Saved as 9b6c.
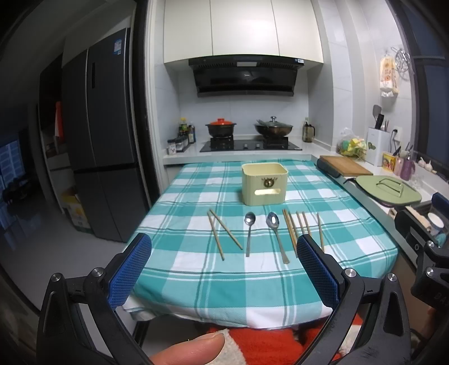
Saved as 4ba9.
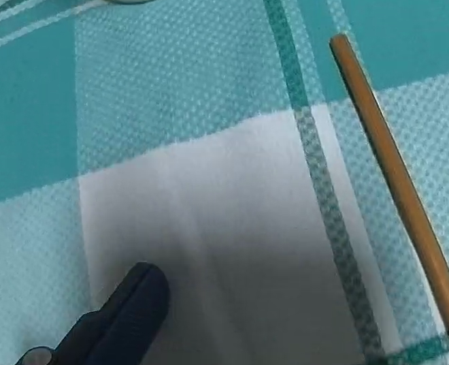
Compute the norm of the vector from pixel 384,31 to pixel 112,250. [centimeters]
11.3 cm
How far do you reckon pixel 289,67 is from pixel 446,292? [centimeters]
8.3 cm
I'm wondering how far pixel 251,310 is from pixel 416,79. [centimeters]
8.7 cm
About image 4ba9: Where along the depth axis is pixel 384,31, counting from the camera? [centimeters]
12.7 cm
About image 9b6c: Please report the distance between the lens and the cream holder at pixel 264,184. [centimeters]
60.0 cm
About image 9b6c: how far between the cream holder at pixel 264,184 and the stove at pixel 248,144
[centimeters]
81.8 cm
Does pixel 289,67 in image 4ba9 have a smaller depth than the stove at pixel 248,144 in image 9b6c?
yes
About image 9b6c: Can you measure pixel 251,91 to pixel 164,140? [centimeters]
89.3 cm
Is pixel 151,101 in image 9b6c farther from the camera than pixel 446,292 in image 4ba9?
yes
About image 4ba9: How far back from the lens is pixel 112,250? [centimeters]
12.7 cm
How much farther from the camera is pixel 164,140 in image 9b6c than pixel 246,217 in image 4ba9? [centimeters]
107.0 cm
